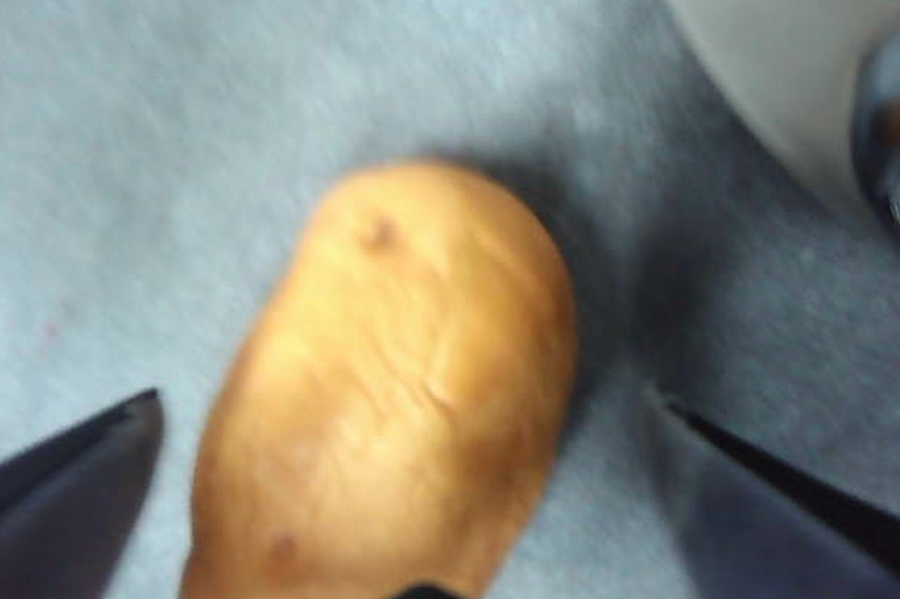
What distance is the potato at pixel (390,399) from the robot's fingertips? 3.4 cm
